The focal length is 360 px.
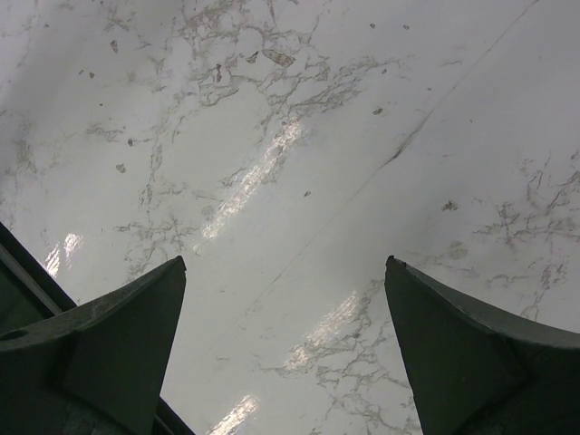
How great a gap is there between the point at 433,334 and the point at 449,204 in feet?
0.559

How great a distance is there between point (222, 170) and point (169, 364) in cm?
18.6

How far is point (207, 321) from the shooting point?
31.0cm

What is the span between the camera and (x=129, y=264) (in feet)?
1.063

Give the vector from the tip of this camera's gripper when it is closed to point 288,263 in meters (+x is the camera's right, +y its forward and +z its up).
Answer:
(0.002, 0.135, -0.015)

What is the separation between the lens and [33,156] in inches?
13.33

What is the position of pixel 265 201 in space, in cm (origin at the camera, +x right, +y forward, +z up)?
(-1.9, 28.4, 1.3)

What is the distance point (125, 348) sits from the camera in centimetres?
9.6

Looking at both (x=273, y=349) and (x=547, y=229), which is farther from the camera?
(x=273, y=349)

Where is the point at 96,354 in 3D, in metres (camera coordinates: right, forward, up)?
(-0.044, 0.081, -0.032)

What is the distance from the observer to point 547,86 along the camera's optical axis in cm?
22.6

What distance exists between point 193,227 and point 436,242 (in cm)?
19.4

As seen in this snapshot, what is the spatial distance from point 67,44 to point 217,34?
148 millimetres

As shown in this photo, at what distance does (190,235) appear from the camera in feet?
0.998

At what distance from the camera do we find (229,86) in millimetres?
280

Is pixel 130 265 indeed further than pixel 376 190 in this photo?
Yes

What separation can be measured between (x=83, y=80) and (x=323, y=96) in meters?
0.218

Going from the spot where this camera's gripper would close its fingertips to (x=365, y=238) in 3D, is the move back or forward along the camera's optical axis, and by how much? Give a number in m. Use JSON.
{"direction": "forward", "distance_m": 0.118}

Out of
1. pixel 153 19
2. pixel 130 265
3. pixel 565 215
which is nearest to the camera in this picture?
pixel 565 215

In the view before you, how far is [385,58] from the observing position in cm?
24.9

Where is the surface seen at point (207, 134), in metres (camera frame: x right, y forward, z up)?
(-0.066, 0.290, 0.068)

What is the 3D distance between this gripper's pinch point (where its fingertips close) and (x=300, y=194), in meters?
0.133

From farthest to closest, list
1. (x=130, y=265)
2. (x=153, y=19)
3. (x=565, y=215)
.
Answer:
1. (x=130, y=265)
2. (x=153, y=19)
3. (x=565, y=215)

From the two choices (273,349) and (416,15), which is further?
(273,349)

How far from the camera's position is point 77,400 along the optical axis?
0.243ft

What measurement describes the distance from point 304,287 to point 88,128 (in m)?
0.241

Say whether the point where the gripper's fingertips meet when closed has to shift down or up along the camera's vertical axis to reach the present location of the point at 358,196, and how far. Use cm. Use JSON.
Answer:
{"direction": "up", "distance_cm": 3.7}
